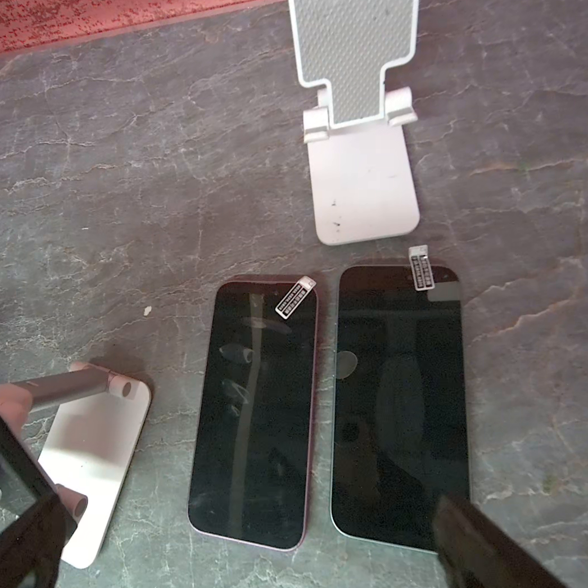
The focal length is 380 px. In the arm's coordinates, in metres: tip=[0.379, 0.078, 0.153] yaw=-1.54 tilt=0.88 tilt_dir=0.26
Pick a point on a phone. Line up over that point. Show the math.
Phone: pixel (252, 447)
Where the gripper would land: (306, 492)
Gap right in the picture ~ -0.032 m
Gap up in the picture ~ 0.023 m
Picture right, in the arm's axes = (cos(yaw), sin(yaw)) = (cos(-1.54), sin(-1.54)) = (0.031, -1.000)
Picture up, in the arm's axes = (-sin(yaw), cos(yaw)) = (1.000, 0.031)
Move = gap right * picture right + gap up * picture up = -0.032 * (0.031, -1.000) + 0.023 * (1.000, 0.031) = (0.022, 0.033) m
New position = tip + move = (0.379, 0.078) + (0.022, 0.033) = (0.401, 0.111) m
Length of the move = sqrt(0.022**2 + 0.033**2) = 0.040 m
Lined up to begin with (within 0.02 m)? 0.040 >= 0.02, so no
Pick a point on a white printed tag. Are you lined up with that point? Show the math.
White printed tag: pixel (304, 286)
Where the gripper would land: (306, 492)
Gap right in the picture ~ 0.006 m
Gap up in the picture ~ 0.116 m
Picture right, in the arm's axes = (cos(yaw), sin(yaw)) = (cos(-1.54), sin(-1.54)) = (0.031, -1.000)
Picture up, in the arm's axes = (-sin(yaw), cos(yaw)) = (1.000, 0.031)
Move = gap right * picture right + gap up * picture up = 0.006 * (0.031, -1.000) + 0.116 * (1.000, 0.031) = (0.116, -0.002) m
New position = tip + move = (0.379, 0.078) + (0.116, -0.002) = (0.495, 0.076) m
Length of the move = sqrt(0.116**2 + (-0.002)**2) = 0.116 m
Lined up (within 0.02 m)? 0.116 >= 0.02, so no
